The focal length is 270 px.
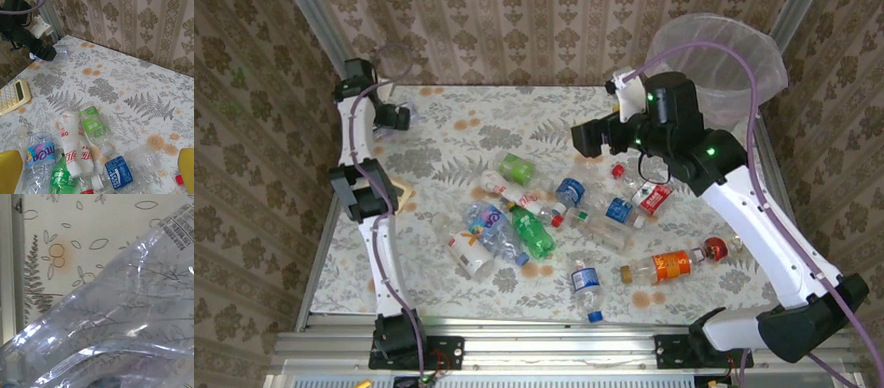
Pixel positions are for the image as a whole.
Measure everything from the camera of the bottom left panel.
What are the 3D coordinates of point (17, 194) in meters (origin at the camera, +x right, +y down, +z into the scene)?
(-0.051, -0.062, 0.179)

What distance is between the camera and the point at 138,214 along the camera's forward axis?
13.9 centimetres

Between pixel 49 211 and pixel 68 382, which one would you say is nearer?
pixel 68 382

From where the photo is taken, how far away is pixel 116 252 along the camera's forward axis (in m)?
0.143

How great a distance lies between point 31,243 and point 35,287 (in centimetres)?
2.6

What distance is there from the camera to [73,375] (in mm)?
101

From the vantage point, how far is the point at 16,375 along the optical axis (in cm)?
10.7

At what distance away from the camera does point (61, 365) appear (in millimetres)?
102

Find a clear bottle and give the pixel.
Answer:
(184, 305)

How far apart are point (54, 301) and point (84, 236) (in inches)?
1.55

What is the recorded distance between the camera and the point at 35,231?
0.521ft

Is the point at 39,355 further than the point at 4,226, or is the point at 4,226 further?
the point at 4,226

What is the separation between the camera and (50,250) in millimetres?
156

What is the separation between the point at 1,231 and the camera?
7.09 inches

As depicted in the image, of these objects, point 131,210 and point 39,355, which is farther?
point 131,210

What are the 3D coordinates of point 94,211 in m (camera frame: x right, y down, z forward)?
(-0.001, -0.043, 0.147)

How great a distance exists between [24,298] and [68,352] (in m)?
0.069
